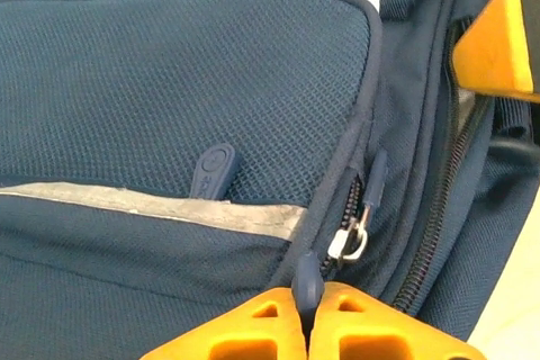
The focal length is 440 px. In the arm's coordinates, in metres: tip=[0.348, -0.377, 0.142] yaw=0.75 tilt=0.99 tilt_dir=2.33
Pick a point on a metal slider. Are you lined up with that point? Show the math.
Metal slider: pixel (349, 243)
Where the gripper would land, going straight down: (312, 314)
Gap right in the image ≈ 0.010 m
Gap up in the image ≈ 0.024 m
Image right, in the arm's axes = (cos(yaw), sin(yaw)) = (cos(0.75), sin(0.75)) = (0.732, 0.682)
Image up, in the arm's axes = (-sin(yaw), cos(yaw)) = (-0.682, 0.732)
Move = gap right · image right + gap up · image up = 0.010 · (0.732, 0.682) + 0.024 · (-0.682, 0.732) = (-0.009, 0.024) m
Goal = tip + move = (0.348, -0.377) + (-0.009, 0.024) = (0.339, -0.353) m
Length of the move = √((-0.009)² + 0.024²) = 0.026 m
Lined up (within 0.02 m)? 0.026 ≥ 0.02, so no
